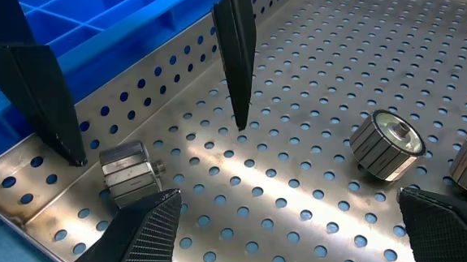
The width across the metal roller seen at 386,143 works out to 3.4 centimeters.
